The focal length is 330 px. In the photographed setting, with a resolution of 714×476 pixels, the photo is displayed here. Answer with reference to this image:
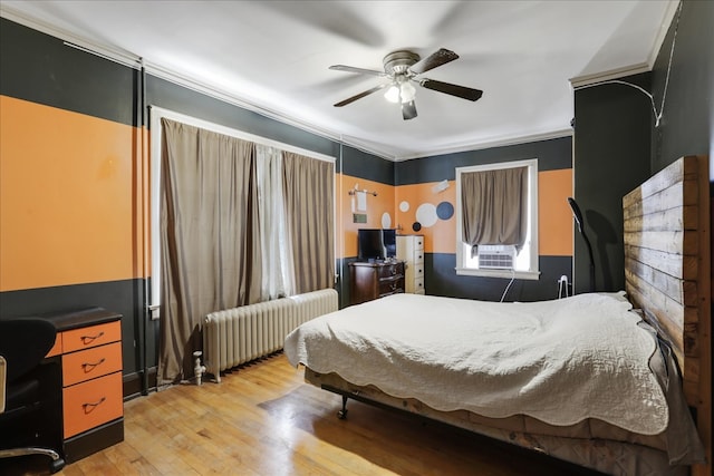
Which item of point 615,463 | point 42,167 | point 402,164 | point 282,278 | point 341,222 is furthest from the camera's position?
point 402,164

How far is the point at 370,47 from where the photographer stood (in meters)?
2.41

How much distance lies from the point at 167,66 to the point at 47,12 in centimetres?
76

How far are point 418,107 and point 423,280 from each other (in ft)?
9.90

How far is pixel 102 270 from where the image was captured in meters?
2.45

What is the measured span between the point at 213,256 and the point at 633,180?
12.3ft

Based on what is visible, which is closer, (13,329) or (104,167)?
(13,329)

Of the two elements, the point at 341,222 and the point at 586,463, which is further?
the point at 341,222

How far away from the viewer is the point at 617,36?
230 centimetres

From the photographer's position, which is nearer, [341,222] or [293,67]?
[293,67]

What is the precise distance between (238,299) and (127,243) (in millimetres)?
1105

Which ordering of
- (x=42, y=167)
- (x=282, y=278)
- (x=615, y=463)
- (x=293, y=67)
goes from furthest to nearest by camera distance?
(x=282, y=278)
(x=293, y=67)
(x=42, y=167)
(x=615, y=463)

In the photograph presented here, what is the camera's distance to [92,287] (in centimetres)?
240

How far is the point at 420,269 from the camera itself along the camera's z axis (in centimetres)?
553

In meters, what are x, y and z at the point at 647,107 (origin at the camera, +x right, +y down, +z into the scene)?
(2.37, -1.07, 2.67)

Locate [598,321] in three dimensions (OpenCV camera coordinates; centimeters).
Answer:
(132, 46, 179)

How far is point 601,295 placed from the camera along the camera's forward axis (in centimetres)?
234

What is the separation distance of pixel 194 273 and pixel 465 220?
398 centimetres

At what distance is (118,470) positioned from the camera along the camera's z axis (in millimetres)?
1818

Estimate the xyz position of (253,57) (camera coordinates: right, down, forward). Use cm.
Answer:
(-81, -142, 258)

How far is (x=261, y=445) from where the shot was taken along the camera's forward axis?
2.03 meters

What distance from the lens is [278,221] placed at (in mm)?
3785

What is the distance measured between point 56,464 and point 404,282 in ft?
14.0
